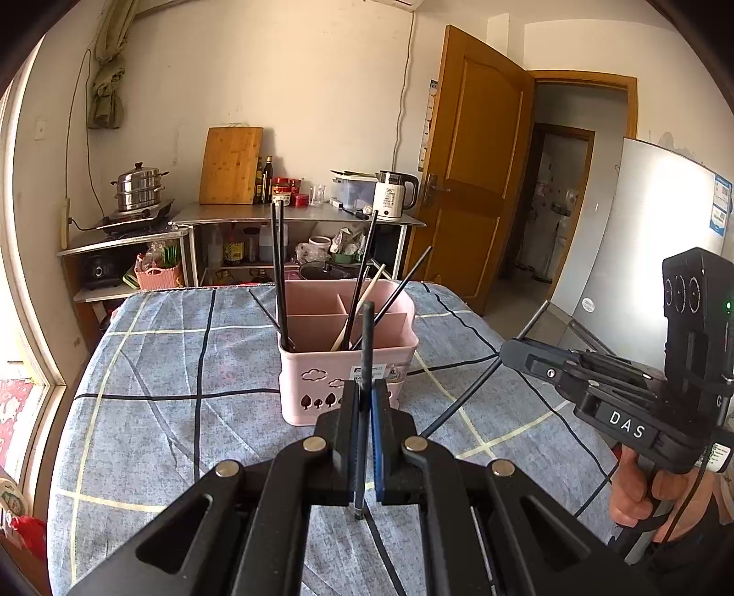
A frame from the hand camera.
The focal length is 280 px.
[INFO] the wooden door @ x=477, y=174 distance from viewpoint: 1.420 metres.
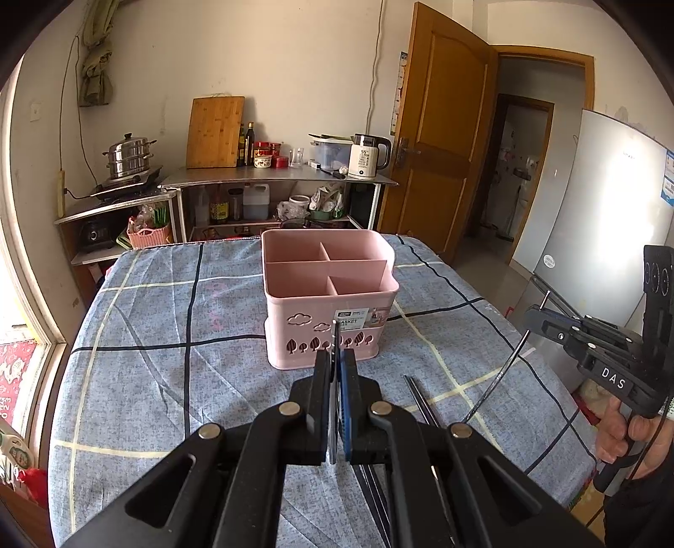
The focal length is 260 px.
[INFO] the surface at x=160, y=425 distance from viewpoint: 0.205 metres.
